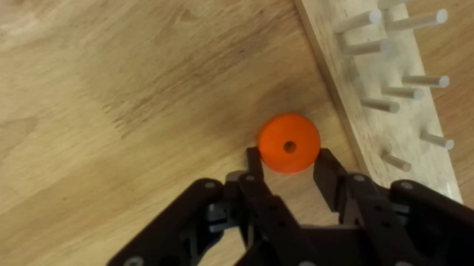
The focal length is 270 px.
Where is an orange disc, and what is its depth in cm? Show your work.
Position in the image: (289, 141)
Edges: (261, 153), (318, 132)
Size in pixels = sqrt((318 - 261)**2 + (153 - 132)**2) = 61 px
Real size ~ 3.6 cm
Distance from the camera = focal length * real size / size in pixels = 270 * 3.6 / 61 = 15.9 cm
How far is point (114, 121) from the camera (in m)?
0.160
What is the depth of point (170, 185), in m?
0.173
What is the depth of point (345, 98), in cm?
16.2
